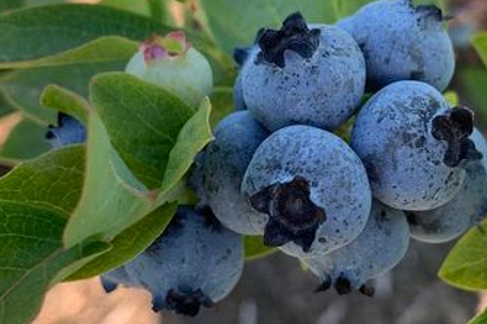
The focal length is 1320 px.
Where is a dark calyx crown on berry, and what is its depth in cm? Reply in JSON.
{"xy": [289, 213], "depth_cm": 15.4}
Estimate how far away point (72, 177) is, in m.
0.17
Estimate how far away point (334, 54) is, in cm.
16.4
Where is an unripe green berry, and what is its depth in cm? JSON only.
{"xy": [174, 67], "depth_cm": 17.1}
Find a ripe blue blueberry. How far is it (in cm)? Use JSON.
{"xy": [308, 190], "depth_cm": 15.3}
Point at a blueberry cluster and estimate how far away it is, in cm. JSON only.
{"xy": [322, 156], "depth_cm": 15.6}
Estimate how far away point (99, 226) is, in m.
0.15
